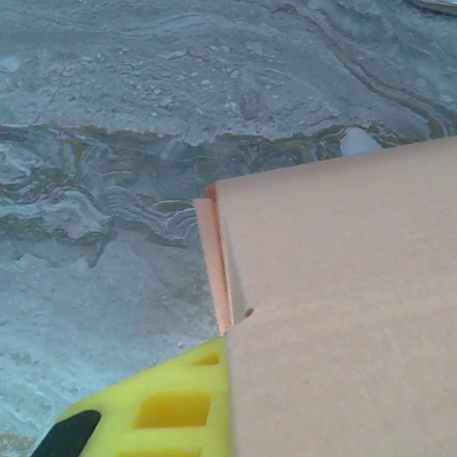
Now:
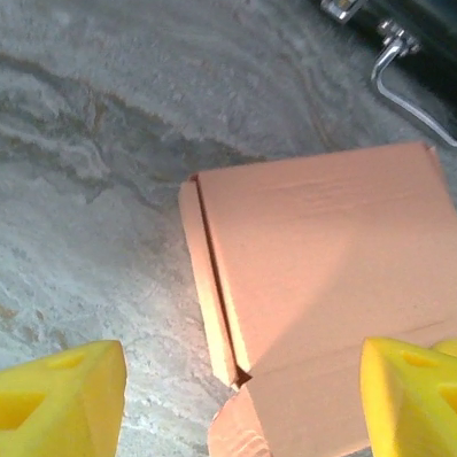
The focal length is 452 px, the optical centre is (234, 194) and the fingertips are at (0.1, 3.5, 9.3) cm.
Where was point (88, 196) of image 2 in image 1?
[90, 258]
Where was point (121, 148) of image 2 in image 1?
[115, 186]
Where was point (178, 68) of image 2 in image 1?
[159, 68]
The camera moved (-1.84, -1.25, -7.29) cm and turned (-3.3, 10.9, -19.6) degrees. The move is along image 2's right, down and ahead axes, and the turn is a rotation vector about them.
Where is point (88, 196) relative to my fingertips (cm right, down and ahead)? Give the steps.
Same point in image 1: (90, 258)
Lens distortion: small
Corrected for the turn = (90, 258) rotated by (3.3, -10.9, 19.6) degrees = (-20, 165)
Parallax in x = -20 - 88 = -108 px
Pixels from centre = -20 - 234 = -254 px
Depth = (focal length * move right - pixels from centre * move ahead) / parallax = (452 * (-1.84) - (-254) * (-7.29)) / (-108) = (-831.68 - 1851.66) / (-108) = -2683.34 / (-108) = 24.8 cm
Right of the camera = (x - centre x) * depth / focal length = (88 - 234) * 24.8 / 452 = -8.0 cm
Down from the camera = (y - centre y) * depth / focal length = (196 - 194) * 24.8 / 452 = 0.1 cm
Offset = (right, down, depth) - fingertips = (-8.0, 0.1, 24.8) - (0.1, 3.5, 9.3) = (-8.1, -3.4, 15.5) cm
Between the fingers? no
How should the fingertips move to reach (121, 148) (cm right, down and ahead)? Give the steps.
Same point in image 1: (115, 186)
Lens distortion: small
Corrected for the turn = (115, 186) rotated by (3.3, -10.9, 19.6) degrees = (33, 101)
Parallax in x = 33 - 121 = -88 px
Pixels from centre = 33 - 234 = -201 px
Depth = (focal length * move right - pixels from centre * move ahead) / parallax = (452 * (-1.84) - (-201) * (-7.29)) / (-88) = (-831.68 - 1465.29) / (-88) = -2296.97 / (-88) = 26.1 cm
Right of the camera = (x - centre x) * depth / focal length = (121 - 234) * 26.1 / 452 = -6.5 cm
Down from the camera = (y - centre y) * depth / focal length = (148 - 194) * 26.1 / 452 = -2.7 cm
Offset = (right, down, depth) - fingertips = (-6.5, -2.7, 26.1) - (0.1, 3.5, 9.3) = (-6.6, -6.2, 16.8) cm
Between the fingers? no
